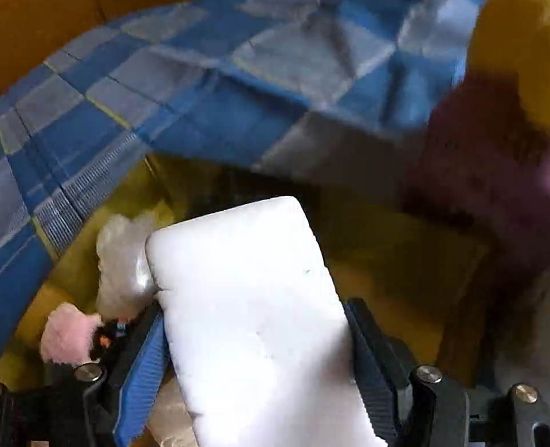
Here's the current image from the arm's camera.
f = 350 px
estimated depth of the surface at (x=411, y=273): 23 centimeters
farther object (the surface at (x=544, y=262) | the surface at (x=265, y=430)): the surface at (x=544, y=262)
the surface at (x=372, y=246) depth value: 24 centimeters
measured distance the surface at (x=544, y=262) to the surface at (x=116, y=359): 20 centimeters
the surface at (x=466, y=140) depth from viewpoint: 15 centimeters
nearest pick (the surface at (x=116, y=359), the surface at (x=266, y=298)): the surface at (x=116, y=359)
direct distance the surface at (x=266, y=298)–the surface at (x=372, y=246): 15 centimeters
